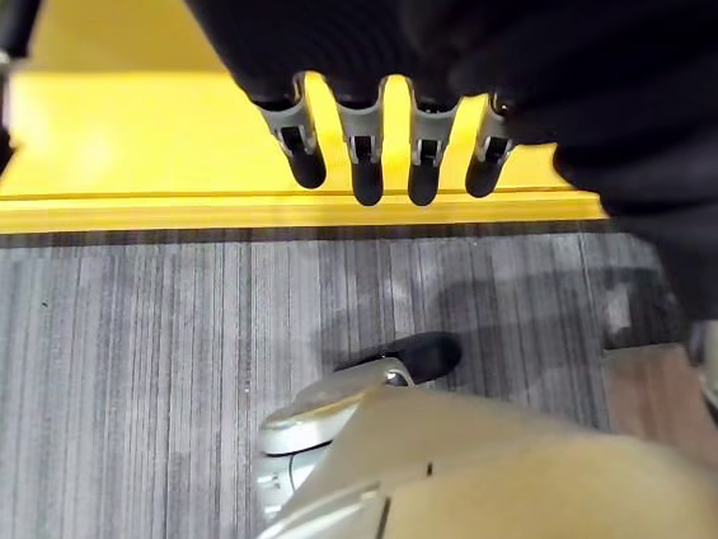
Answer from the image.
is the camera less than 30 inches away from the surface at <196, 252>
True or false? true
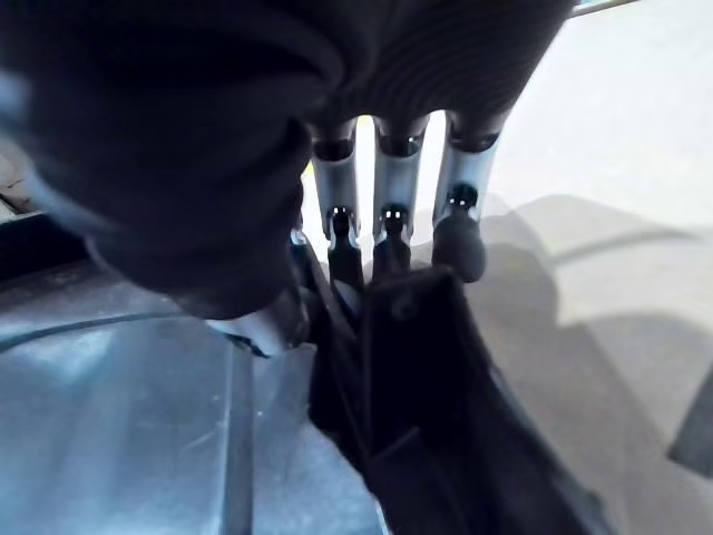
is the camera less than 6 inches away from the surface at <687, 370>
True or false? true
